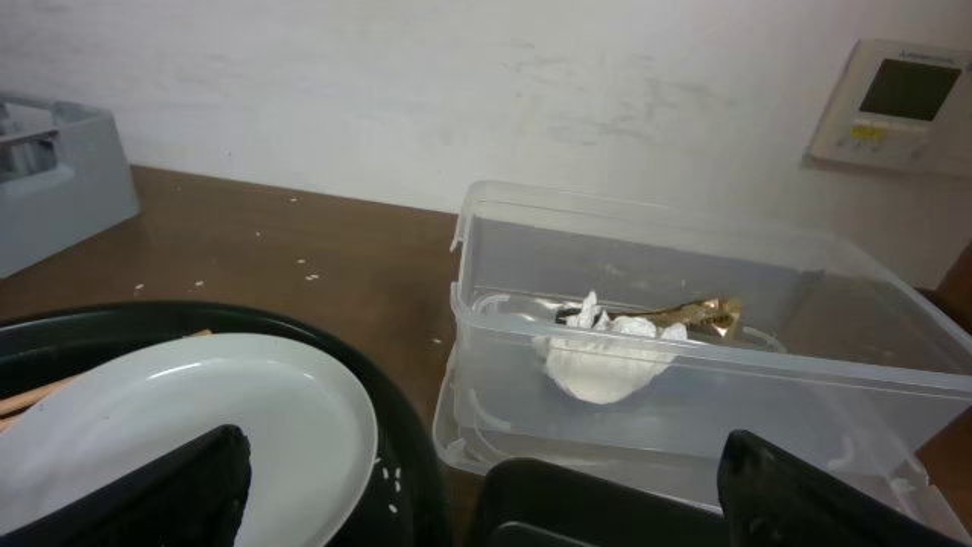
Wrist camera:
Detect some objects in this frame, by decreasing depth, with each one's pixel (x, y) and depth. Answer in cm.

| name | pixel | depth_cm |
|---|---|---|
| white wall thermostat | [895, 105] | 50.9 |
| gold wrapper | [716, 316] | 43.5 |
| gray plastic basket | [66, 180] | 43.3 |
| white plate | [309, 424] | 30.0 |
| clear plastic container | [515, 369] | 28.6 |
| crumpled white tissue | [608, 373] | 27.8 |
| black round tray | [403, 503] | 26.2 |

